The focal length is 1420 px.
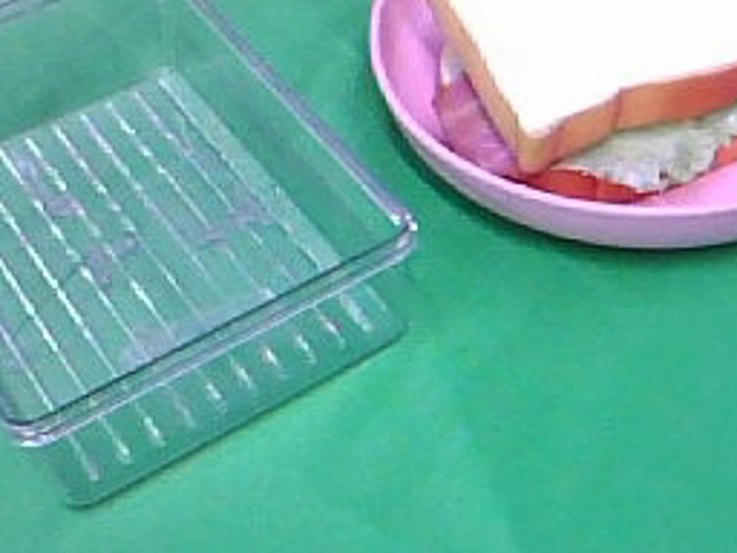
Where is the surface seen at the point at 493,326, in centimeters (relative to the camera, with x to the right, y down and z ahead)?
(4.1, 1.7, 46.6)

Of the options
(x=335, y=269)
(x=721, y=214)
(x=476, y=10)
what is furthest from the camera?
(x=476, y=10)

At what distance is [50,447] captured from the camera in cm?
41.7

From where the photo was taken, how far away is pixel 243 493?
0.43 meters

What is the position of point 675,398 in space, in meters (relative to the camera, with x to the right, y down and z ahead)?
(0.096, 0.038, 0.439)

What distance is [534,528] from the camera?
1.352 feet

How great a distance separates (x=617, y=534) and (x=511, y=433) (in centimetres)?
4.8

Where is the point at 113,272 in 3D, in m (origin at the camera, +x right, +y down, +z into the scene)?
(-0.087, -0.001, 0.499)

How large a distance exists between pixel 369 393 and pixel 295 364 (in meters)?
0.03

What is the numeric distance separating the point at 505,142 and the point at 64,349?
0.529ft

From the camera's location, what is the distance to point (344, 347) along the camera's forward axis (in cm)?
45.1

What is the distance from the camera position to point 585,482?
42.2cm

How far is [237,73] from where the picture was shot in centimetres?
51.2

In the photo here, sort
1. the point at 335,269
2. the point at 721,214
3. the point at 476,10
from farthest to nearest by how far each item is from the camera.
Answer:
1. the point at 476,10
2. the point at 721,214
3. the point at 335,269

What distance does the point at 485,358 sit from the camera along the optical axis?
0.46m

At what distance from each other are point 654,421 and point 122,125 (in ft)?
0.79

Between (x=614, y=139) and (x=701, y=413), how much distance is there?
10.3 centimetres

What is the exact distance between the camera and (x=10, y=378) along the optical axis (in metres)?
0.47

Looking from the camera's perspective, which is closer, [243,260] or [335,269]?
[335,269]

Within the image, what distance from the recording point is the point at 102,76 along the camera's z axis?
561mm

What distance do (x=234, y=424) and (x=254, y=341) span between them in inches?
1.34
